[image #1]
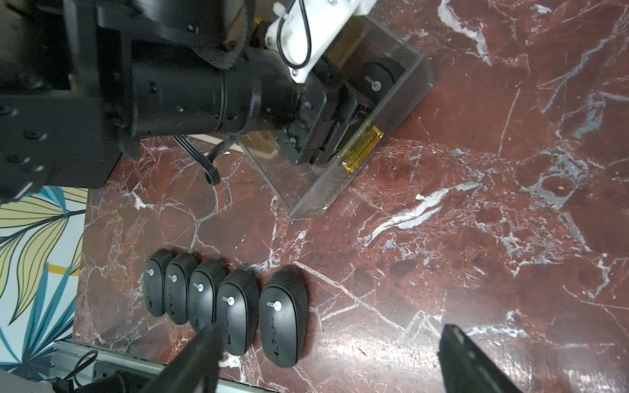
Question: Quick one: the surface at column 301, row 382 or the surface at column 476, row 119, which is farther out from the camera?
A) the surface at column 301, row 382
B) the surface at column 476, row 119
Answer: A

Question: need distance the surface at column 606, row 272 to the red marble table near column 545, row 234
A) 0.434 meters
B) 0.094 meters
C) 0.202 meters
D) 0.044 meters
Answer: D

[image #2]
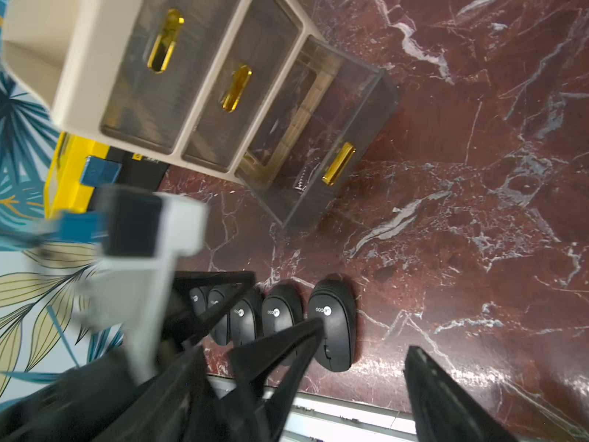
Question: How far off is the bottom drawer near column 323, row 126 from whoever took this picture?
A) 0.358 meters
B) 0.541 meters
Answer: A

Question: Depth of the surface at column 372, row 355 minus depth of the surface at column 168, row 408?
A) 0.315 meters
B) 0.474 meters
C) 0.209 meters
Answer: C

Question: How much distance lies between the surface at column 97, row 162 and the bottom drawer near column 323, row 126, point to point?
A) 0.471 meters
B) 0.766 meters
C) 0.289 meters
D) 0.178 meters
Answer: A

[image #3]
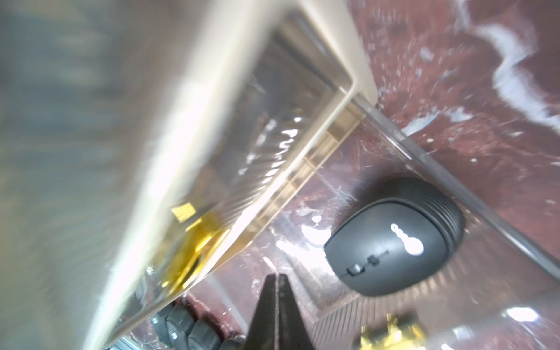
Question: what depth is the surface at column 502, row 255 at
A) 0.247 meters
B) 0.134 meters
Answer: B

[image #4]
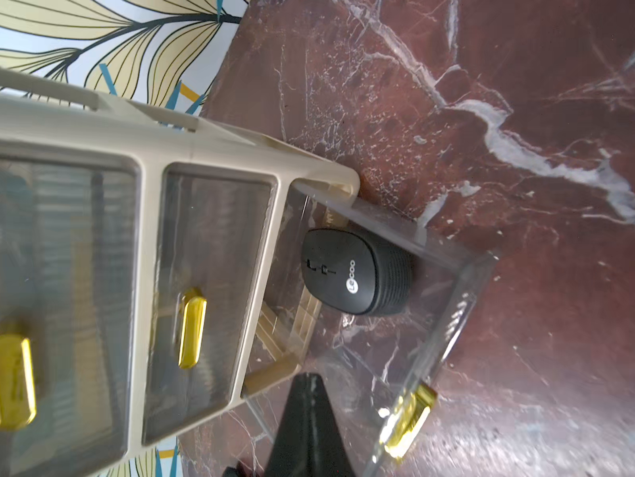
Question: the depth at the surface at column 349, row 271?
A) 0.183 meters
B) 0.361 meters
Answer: A

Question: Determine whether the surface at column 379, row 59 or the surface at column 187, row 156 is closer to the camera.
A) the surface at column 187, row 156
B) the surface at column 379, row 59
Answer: A

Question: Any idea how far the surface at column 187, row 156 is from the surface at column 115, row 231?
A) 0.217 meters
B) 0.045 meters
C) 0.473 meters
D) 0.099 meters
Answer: B

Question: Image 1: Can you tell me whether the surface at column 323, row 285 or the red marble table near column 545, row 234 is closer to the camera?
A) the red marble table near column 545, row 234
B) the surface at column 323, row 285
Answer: A

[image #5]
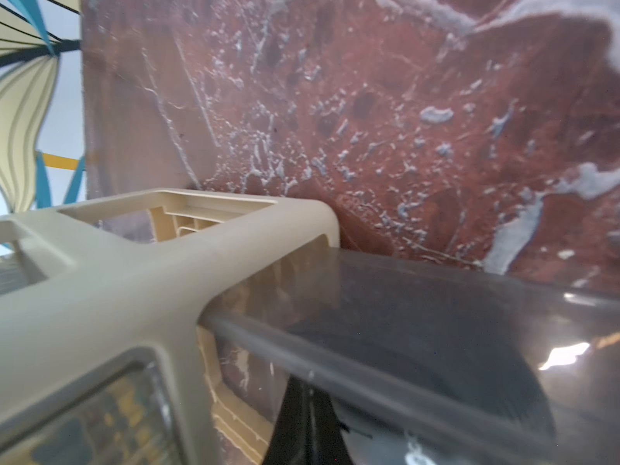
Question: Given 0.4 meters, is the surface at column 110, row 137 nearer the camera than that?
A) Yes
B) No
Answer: A

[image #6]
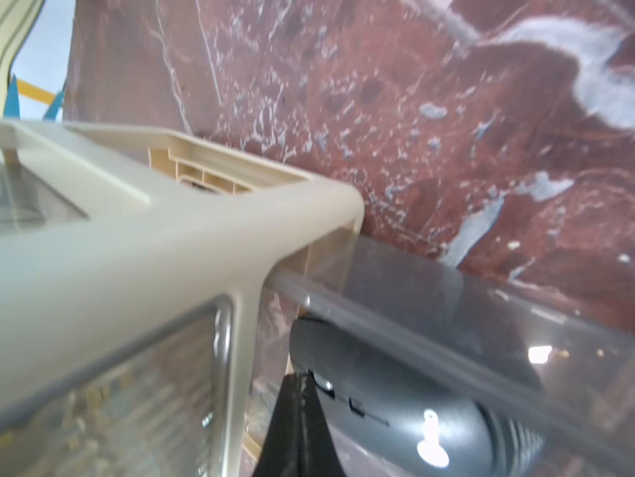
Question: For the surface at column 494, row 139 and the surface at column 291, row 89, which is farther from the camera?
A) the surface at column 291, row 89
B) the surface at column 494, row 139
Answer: A

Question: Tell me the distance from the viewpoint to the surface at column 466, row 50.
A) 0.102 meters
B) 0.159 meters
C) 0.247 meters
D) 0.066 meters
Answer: A

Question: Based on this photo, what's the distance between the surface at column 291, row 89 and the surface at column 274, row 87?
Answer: 0.012 meters.

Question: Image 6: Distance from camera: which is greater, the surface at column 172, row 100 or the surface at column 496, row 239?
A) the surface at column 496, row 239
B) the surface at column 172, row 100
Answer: B

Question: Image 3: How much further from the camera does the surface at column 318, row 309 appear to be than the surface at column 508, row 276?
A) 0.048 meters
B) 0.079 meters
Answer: B

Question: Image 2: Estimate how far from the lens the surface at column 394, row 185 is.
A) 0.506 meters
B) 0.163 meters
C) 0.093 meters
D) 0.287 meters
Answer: D

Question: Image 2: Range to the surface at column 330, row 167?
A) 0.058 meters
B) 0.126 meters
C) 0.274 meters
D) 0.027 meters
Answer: C

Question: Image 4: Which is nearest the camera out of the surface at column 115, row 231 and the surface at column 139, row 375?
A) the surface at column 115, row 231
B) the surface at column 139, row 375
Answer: A

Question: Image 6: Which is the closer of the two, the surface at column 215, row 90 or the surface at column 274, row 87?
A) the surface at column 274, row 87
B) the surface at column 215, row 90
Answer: A

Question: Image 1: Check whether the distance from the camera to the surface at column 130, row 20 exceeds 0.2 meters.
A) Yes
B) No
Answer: B

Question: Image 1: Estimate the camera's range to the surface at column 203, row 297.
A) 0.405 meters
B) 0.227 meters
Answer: A

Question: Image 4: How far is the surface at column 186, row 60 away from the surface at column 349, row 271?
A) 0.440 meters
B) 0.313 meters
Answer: A

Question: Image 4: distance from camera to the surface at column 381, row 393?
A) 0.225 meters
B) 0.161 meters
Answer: A

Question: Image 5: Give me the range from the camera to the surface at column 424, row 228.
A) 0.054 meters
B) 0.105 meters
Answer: B

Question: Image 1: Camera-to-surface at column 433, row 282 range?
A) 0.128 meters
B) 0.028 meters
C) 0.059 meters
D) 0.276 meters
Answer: D

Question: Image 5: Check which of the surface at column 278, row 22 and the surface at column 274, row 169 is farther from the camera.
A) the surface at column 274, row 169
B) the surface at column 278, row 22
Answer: A

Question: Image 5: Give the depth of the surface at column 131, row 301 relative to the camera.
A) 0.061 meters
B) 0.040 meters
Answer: A

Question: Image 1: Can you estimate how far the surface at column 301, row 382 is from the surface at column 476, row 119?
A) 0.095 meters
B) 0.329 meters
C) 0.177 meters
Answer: B

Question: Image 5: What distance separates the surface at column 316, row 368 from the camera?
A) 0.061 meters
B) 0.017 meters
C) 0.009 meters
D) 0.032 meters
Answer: A

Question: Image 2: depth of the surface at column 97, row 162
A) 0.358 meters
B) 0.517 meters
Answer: B

